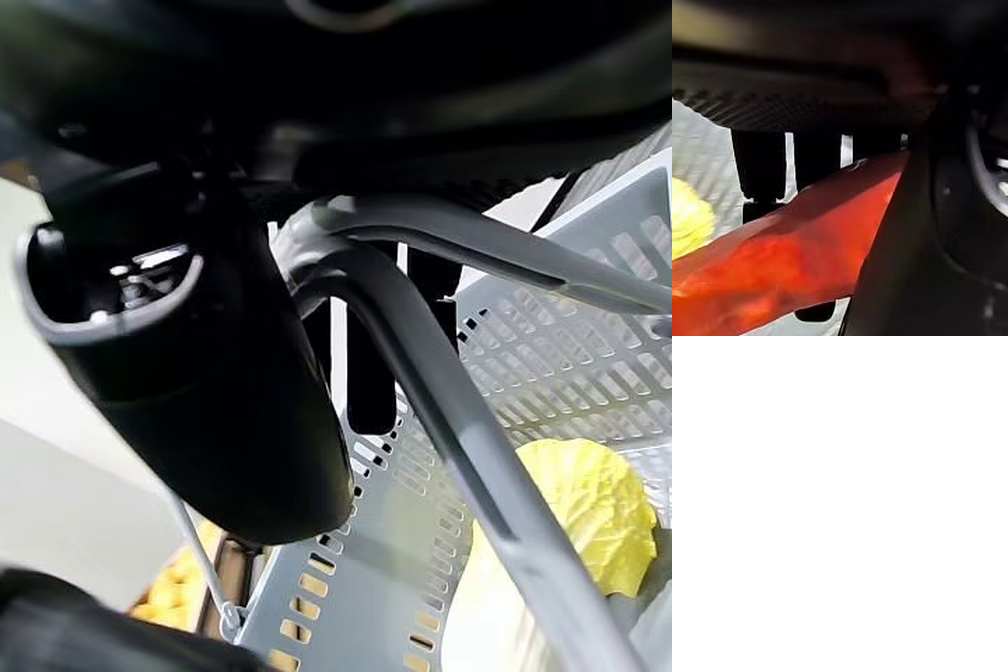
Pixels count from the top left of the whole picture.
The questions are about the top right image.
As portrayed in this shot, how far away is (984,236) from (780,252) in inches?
2.73

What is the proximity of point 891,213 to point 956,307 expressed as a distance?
0.90 inches

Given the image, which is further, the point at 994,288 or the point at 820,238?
the point at 820,238

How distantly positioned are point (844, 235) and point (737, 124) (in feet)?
0.14

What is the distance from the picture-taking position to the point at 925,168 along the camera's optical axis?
0.07 meters

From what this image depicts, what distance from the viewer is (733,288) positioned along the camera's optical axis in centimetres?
11.1

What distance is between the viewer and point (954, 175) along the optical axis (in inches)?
2.41

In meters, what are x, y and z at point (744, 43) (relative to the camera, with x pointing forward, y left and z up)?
(0.056, 0.013, 0.017)

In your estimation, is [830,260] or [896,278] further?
[830,260]

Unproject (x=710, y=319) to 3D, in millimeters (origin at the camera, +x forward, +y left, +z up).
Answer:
(108, 39, -46)

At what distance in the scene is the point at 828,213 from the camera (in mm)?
113

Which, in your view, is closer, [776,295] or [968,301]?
[968,301]

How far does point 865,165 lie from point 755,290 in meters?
0.05

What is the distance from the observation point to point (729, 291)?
0.11m

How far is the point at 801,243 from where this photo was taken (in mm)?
111

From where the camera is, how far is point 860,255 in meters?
0.11

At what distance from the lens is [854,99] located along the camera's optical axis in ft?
0.22
